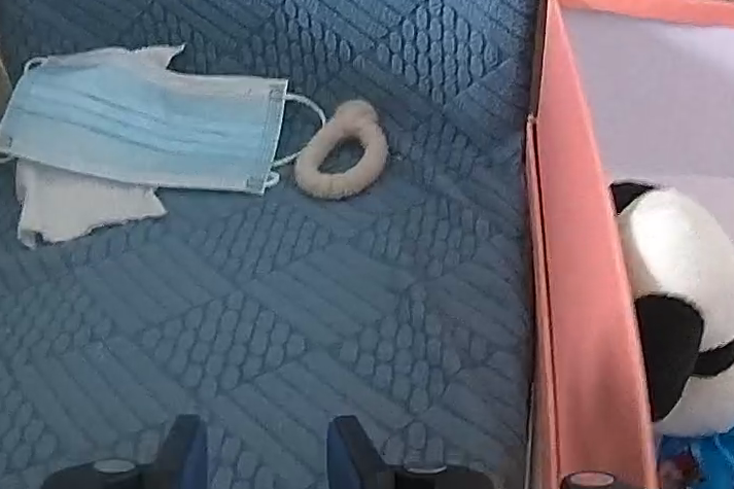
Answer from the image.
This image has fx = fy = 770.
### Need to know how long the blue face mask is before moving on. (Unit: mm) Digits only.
176

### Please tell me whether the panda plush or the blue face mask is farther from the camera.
blue face mask

